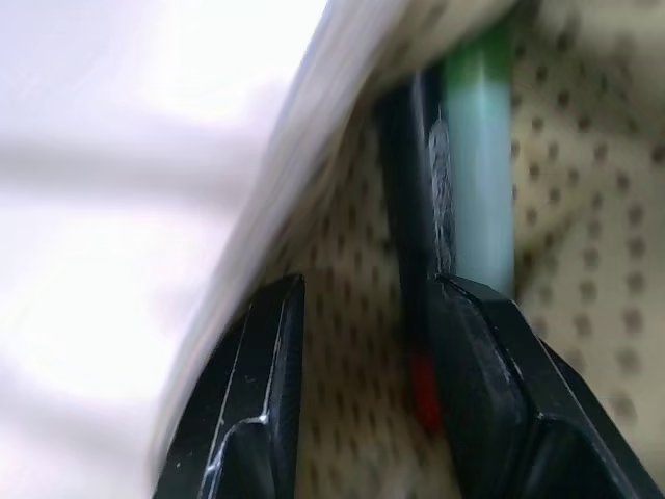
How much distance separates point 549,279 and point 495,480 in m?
0.05

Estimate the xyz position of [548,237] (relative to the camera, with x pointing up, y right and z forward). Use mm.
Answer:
(3, 49, 91)

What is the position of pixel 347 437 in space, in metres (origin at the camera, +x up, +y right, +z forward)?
(-0.046, 0.005, 0.099)

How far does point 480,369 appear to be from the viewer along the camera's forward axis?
0.07 meters

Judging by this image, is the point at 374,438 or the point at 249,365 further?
the point at 374,438

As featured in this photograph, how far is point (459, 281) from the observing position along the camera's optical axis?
8.2 cm

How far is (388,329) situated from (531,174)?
50mm

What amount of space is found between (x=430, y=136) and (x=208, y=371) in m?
0.07

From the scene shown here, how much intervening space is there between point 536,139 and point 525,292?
0.04 meters

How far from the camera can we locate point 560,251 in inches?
3.56

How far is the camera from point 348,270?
4.17 inches

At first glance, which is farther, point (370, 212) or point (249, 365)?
point (370, 212)

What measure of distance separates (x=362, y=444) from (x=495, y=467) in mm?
44

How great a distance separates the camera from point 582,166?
0.09 meters

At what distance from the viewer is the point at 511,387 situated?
0.06 m

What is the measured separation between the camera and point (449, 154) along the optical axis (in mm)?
92

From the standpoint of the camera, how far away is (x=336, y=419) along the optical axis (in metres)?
0.10

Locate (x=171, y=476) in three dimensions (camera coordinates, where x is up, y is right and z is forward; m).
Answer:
(-0.030, -0.021, 0.054)

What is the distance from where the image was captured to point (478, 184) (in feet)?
0.30
